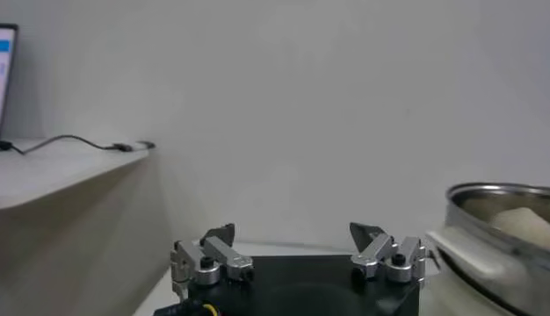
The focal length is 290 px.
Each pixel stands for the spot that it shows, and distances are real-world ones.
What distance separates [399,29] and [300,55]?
0.641ft

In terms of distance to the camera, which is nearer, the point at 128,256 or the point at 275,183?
the point at 275,183

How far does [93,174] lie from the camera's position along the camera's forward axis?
0.484 meters

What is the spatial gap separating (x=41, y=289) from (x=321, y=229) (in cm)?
74.6

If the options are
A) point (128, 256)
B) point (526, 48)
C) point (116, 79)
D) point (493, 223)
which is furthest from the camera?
point (128, 256)

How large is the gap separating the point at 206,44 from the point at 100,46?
0.780ft

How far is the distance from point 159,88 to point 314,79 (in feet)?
1.102

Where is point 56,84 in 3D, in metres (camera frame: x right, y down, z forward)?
(-0.494, -0.166, 0.654)

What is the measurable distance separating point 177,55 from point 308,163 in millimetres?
361

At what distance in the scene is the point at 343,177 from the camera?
62.7 cm

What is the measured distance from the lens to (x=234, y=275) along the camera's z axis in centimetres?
15.1

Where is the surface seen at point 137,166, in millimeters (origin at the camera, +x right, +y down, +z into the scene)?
(-318, 19, 670)

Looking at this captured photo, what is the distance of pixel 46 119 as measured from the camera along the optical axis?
0.674m

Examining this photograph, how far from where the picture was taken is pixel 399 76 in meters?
0.573

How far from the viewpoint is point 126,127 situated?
657 millimetres

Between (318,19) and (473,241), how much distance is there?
0.468m

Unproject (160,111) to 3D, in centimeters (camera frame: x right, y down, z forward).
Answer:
(-25.4, -10.4, 64.1)

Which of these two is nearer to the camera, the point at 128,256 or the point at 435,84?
the point at 435,84

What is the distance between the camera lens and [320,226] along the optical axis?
0.653 m

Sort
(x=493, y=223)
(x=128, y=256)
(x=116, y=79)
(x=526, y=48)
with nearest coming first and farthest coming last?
(x=493, y=223) → (x=526, y=48) → (x=116, y=79) → (x=128, y=256)

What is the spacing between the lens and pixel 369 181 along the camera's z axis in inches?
24.52

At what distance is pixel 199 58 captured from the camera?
60.9 cm
